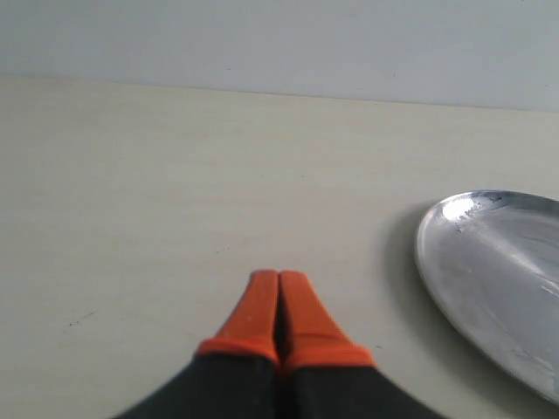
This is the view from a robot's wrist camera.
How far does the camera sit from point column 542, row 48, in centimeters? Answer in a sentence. The z-distance from the camera to point column 542, row 48 is 64 centimeters.
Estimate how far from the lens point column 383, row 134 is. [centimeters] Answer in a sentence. Point column 383, row 134 lies at roughly 58 centimeters from the camera.
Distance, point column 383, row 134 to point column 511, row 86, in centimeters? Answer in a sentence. Point column 383, row 134 and point column 511, row 86 are 25 centimeters apart.
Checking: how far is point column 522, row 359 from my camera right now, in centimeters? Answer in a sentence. Point column 522, row 359 lies at roughly 31 centimeters from the camera.
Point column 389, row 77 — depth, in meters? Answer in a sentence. The depth of point column 389, row 77 is 0.65 meters.
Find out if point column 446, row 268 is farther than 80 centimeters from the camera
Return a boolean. false
